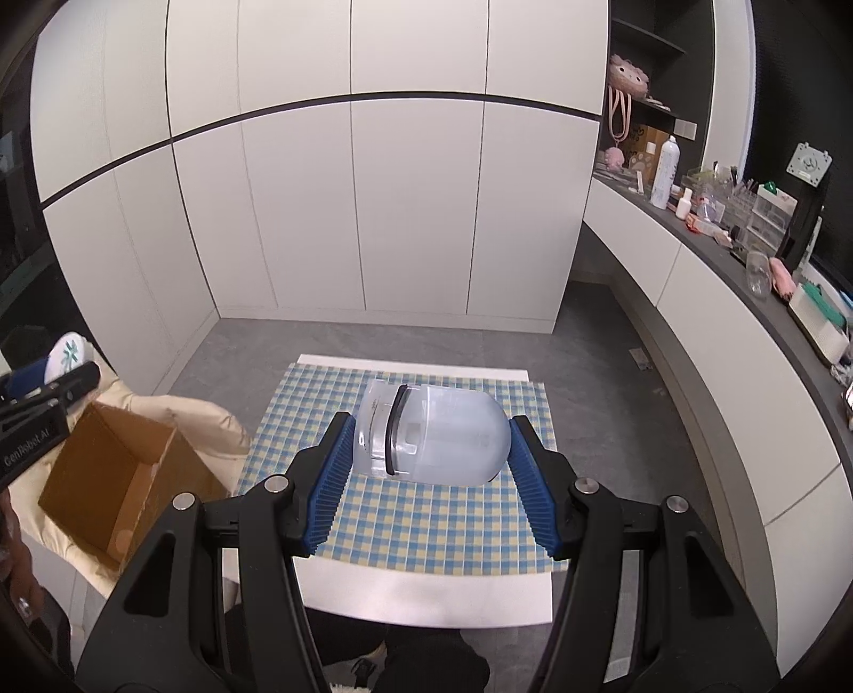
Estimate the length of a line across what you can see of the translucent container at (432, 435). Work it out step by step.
True span ≈ 3.6 cm
Edge pixels: (427, 484), (436, 385)
Span in pixels = √((436 - 427)² + (484 - 385)²) = 99 px
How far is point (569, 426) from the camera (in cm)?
113.4
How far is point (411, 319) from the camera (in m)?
1.531
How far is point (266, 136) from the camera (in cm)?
98.0
